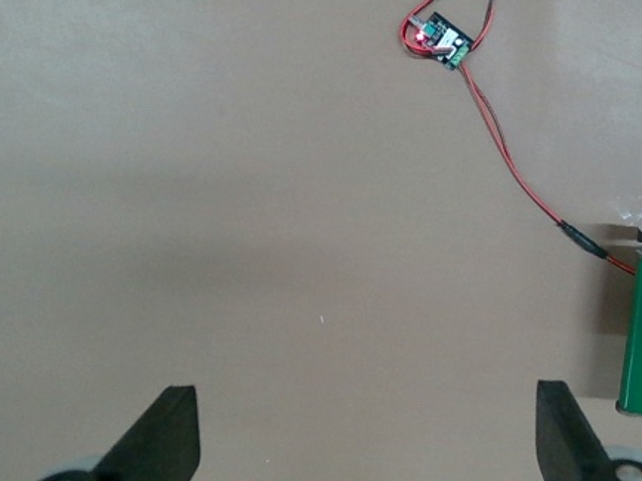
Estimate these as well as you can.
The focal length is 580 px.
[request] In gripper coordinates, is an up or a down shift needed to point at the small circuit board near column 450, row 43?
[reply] Up
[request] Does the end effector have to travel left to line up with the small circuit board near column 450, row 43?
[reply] No
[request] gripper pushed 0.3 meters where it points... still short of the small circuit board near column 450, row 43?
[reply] Yes
